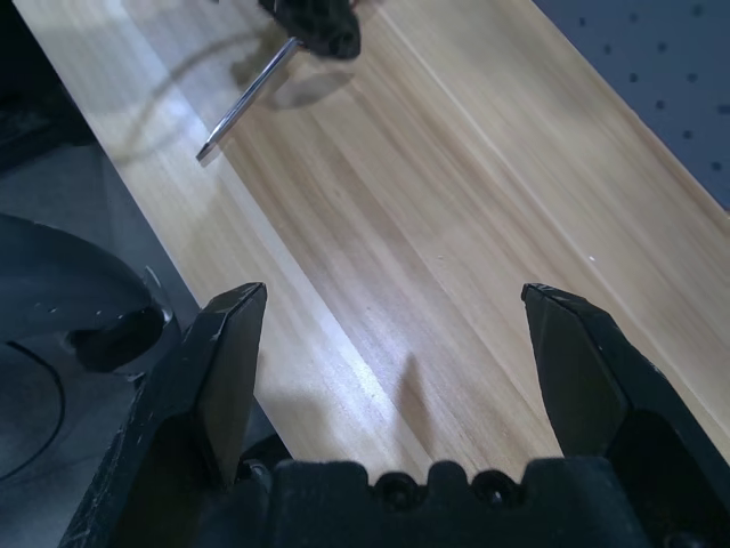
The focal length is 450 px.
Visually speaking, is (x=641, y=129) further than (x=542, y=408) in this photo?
Yes

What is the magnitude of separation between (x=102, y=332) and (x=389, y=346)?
0.335 meters

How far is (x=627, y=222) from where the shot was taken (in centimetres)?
25.6

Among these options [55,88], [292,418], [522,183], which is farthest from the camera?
[55,88]

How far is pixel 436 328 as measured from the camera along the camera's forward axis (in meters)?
0.227

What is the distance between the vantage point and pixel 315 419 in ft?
0.682

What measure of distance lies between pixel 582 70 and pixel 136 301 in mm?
417

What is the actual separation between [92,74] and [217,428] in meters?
0.253

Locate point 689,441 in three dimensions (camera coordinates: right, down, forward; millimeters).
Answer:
(52, 27, 70)

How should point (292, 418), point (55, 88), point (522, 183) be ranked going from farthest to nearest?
point (55, 88), point (522, 183), point (292, 418)

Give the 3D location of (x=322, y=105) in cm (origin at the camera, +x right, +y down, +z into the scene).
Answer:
(-2.2, -9.7, 26.2)

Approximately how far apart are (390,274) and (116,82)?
0.191 meters

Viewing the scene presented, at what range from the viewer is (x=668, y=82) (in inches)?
10.03

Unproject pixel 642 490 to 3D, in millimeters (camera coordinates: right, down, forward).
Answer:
(49, 38, 77)

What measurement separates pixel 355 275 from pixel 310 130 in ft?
0.295

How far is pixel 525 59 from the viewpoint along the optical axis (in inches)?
11.26

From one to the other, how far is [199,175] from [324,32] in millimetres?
100

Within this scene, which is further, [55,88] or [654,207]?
[55,88]

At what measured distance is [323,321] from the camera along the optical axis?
0.223 m

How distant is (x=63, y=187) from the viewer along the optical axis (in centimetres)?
83.1

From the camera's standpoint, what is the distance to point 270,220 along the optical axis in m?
0.237

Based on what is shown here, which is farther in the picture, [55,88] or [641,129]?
[55,88]

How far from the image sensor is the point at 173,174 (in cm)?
23.9
